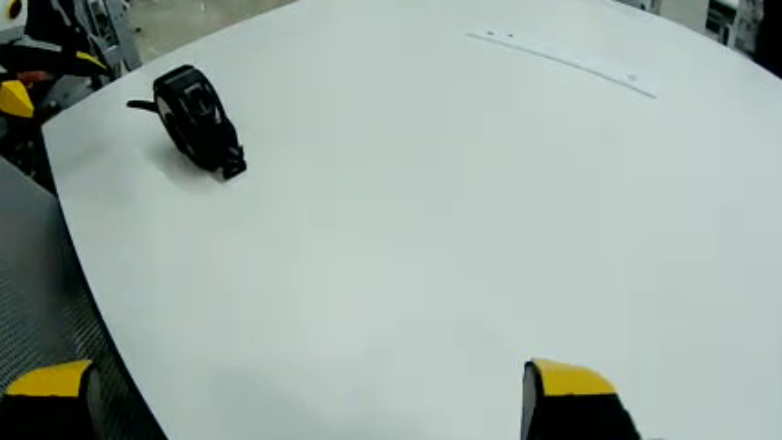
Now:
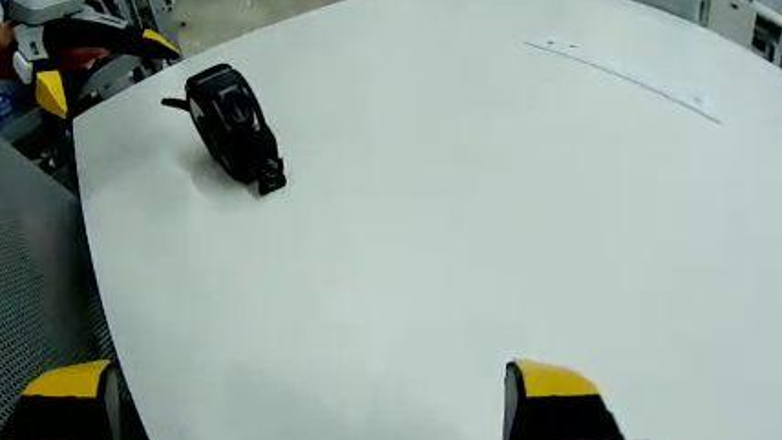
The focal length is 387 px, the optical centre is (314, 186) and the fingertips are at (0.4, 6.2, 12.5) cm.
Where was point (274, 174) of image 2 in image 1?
[235, 160]
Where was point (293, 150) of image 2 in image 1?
[252, 141]
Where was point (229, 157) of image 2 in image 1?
[194, 147]
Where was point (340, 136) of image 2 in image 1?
[295, 126]
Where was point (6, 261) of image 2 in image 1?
out of view
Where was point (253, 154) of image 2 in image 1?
[215, 144]
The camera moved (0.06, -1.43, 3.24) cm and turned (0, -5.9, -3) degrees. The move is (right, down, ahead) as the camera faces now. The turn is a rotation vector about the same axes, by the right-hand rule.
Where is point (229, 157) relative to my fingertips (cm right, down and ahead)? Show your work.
Same point in image 1: (194, 147)
Lens distortion: too large to triangulate
Depth by eye ≈ 30.5 cm
Right of the camera = (x − centre x) × depth / focal length = (229 − 314) × 30.5 / 387 = -6.7 cm
Down from the camera = (y − centre y) × depth / focal length = (157 − 186) × 30.5 / 387 = -2.3 cm
From the fingertips = (right, down, depth) − fingertips = (-6.7, -2.3, 30.5) − (0.4, 6.2, 12.5) = (-7.1, -8.5, 18.0) cm
If I closed now, would that point be between the fingertips? no
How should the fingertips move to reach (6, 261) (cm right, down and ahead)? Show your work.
Same point in image 1: out of view, so can't triangulate
Depth by eye ≈ 20.1 cm
Right of the camera ≈ -21.2 cm
Down from the camera ≈ 5.2 cm
From the fingertips = (right, down, depth) − fingertips = (-21.2, 5.2, 20.1) − (0.4, 6.2, 12.5) = (-21.6, -1.0, 7.6) cm
If I closed now, would that point be between the fingertips? no
